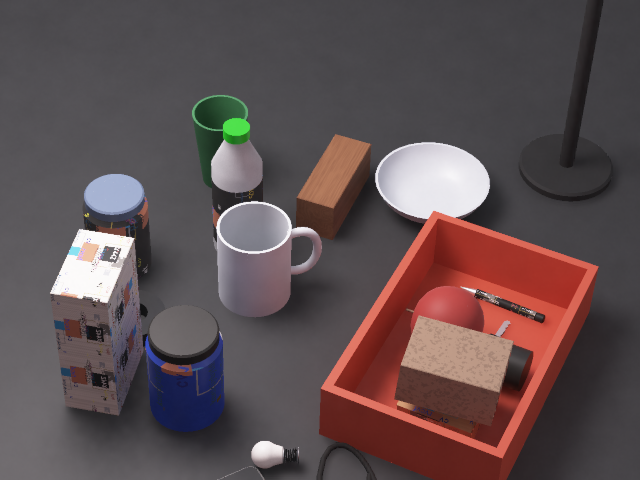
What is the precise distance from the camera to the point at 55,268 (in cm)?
184.3

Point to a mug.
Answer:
[259, 271]

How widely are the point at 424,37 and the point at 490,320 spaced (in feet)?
1.753

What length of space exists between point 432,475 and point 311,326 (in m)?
0.246

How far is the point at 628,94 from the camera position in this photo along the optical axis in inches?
82.64

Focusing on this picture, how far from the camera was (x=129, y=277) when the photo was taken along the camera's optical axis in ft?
5.372

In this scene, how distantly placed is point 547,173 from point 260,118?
377mm

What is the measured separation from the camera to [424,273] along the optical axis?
72.35 inches

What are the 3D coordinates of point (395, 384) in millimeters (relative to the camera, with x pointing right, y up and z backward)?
(83, -158, -1725)

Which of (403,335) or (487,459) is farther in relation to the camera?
(403,335)

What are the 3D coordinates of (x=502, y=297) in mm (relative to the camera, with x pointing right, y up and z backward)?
(211, -66, -1823)

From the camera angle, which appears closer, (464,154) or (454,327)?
(454,327)

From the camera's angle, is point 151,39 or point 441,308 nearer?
point 441,308

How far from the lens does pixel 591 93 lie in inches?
82.63

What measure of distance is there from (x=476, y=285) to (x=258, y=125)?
385mm

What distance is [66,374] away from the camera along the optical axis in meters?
1.657

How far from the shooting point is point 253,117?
2.047 m

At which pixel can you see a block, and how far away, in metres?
(333, 186), 1.876 metres

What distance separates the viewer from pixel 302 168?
1978mm
